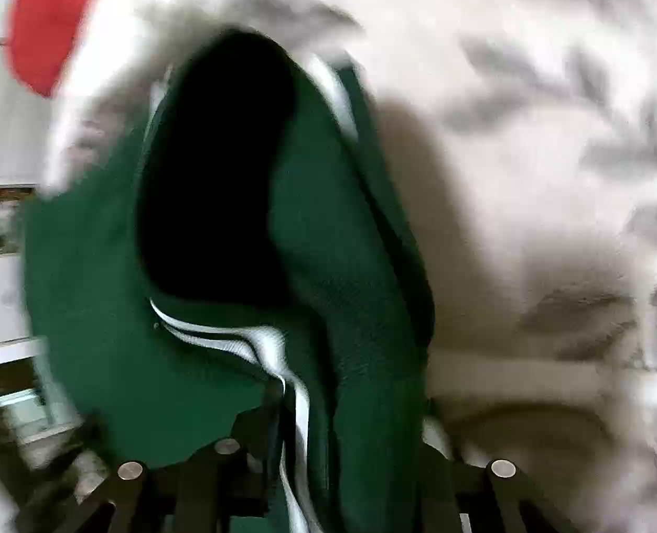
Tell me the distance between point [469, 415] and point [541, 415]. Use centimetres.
The Euclidean distance from point [469, 415] to point [541, 415] measures 4.3 centimeters.
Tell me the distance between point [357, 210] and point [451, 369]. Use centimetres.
The Euclidean distance from point [357, 210] to point [451, 369] measures 10.9 centimeters.
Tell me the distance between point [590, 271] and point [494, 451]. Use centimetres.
The Euclidean distance from point [590, 271] to point [494, 451] measures 11.0 centimeters.
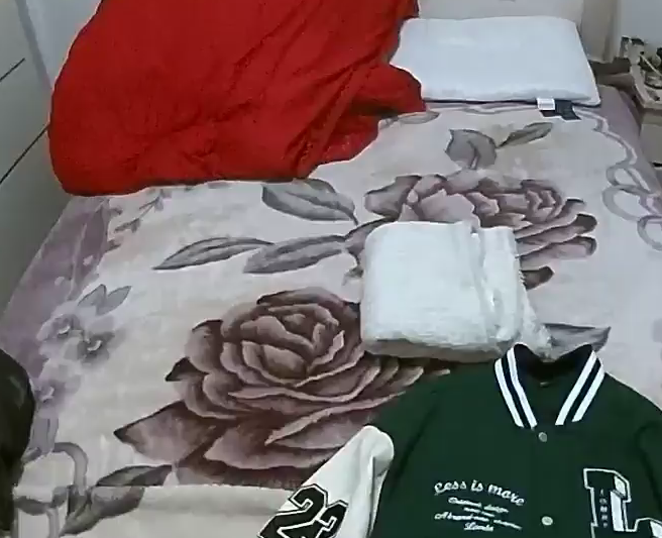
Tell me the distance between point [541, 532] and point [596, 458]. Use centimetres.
The Euclidean distance from point [541, 532] to point [596, 458] measures 8.6 centimeters.
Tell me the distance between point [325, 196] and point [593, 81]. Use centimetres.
The Euclidean distance from point [325, 196] to point [593, 81] measures 44.6 centimeters.
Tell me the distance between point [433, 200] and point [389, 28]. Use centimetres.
The Euclidean distance from point [433, 200] to point [389, 28] measures 31.3 centimeters.
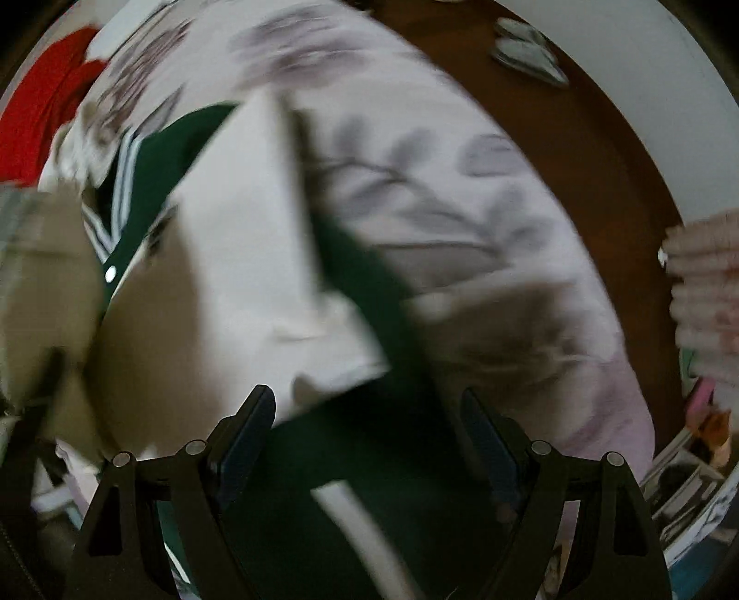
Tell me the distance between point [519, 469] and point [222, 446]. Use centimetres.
The Euclidean distance from point [519, 469] to point [222, 446] measures 8.6 centimeters.
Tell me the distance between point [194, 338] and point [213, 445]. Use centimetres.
The Euclidean distance from point [194, 338] to point [213, 445] measures 14.3 centimeters.
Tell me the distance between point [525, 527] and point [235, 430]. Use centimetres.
The Euclidean distance from point [525, 527] to point [235, 430] measures 8.5 centimeters.
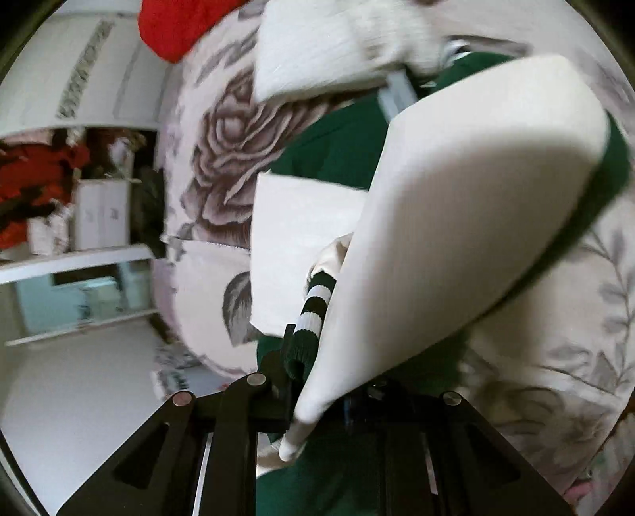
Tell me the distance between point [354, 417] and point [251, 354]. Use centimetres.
The Euclidean distance from point [354, 417] to point [251, 354] measures 37.6 centimeters.
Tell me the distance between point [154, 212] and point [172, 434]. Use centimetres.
The Euclidean distance from point [154, 212] to point [172, 434] measures 60.5 centimeters.
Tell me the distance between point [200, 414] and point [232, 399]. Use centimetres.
The Euclidean distance from point [200, 414] to point [232, 399] measures 1.2 centimeters.
